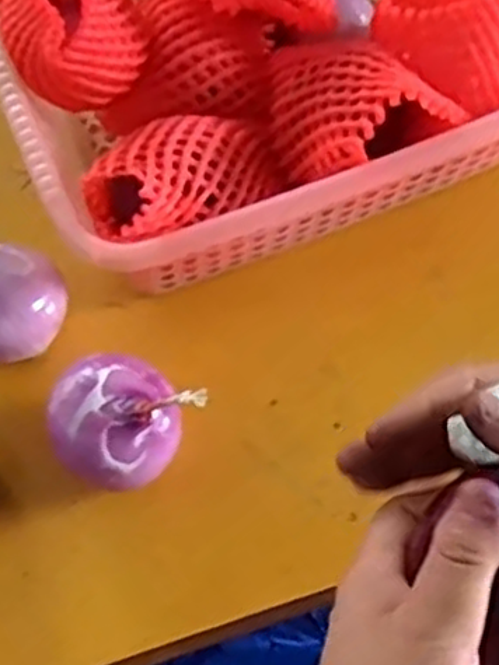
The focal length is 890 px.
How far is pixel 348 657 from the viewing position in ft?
0.91

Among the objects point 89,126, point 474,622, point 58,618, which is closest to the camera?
point 474,622

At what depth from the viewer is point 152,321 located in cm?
52.7

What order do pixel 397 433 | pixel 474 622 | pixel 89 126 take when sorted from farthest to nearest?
pixel 89 126 → pixel 397 433 → pixel 474 622

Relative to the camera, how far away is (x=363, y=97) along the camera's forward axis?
47.7cm

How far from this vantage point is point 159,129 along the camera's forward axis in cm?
49.4

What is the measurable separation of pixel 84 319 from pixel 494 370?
0.29 m

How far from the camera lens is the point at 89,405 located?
443 mm

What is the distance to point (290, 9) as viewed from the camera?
52.3cm

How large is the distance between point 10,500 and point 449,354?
0.26m

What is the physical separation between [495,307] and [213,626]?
0.25 m

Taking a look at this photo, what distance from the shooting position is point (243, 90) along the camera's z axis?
1.763 ft

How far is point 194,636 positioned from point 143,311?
0.19 metres

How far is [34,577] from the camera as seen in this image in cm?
45.9

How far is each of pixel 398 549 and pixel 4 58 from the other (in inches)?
14.35

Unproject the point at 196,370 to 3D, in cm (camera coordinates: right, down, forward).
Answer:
(-3.0, 2.2, 50.9)

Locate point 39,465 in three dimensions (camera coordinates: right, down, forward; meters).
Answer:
(-0.117, 0.074, 0.489)

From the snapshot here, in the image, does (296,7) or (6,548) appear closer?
(6,548)

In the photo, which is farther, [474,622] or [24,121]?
[24,121]

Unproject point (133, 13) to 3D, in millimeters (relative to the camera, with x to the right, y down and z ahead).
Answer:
(-65, -177, 521)

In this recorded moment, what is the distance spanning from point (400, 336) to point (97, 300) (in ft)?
0.59

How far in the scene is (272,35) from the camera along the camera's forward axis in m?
0.56

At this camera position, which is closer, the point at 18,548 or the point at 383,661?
the point at 383,661
